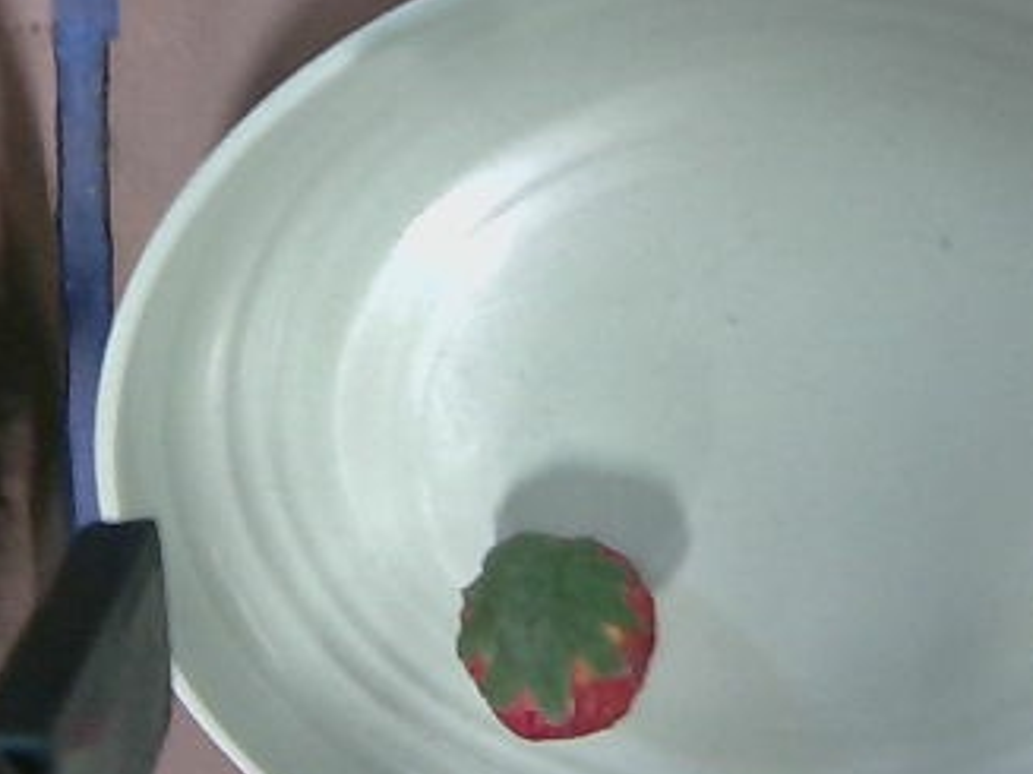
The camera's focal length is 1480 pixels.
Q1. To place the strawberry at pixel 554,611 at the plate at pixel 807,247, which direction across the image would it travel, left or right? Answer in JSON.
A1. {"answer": "right"}

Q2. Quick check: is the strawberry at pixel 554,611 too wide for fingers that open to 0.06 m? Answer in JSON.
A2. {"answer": false}

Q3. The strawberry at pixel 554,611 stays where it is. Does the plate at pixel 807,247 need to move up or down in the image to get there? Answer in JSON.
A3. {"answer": "down"}

